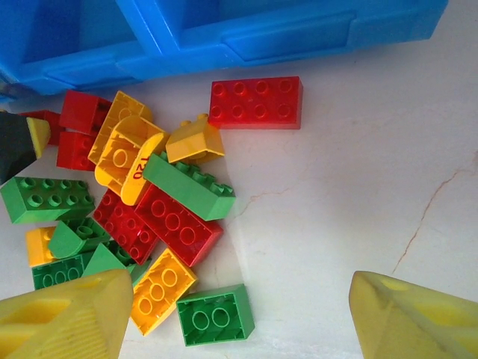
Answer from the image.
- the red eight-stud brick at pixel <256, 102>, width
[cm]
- Best guess: 3.3 cm.
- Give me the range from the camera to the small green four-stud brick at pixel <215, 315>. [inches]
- The depth is 7.9 in.
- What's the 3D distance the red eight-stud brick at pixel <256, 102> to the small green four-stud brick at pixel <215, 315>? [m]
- Around 0.148 m.
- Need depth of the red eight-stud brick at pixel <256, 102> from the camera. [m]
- Around 0.198 m.
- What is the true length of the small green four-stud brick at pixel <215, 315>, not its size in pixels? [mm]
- Looks like 51 mm.
